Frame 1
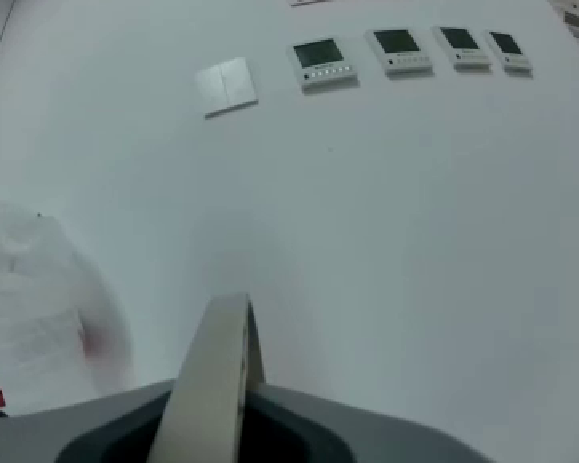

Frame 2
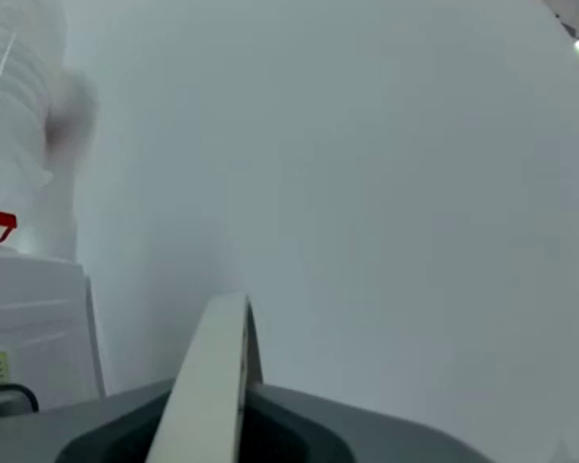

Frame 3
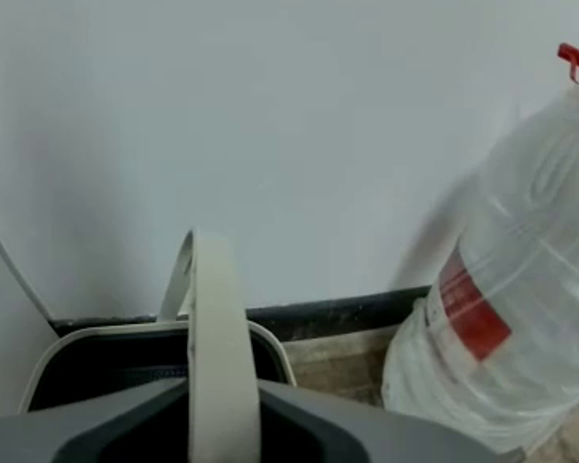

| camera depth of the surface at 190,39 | 172 mm |
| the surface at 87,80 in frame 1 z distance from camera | 368 mm |
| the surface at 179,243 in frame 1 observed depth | 330 mm |
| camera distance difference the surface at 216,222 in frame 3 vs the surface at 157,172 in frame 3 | 52 mm |
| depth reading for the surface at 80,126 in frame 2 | 287 mm |
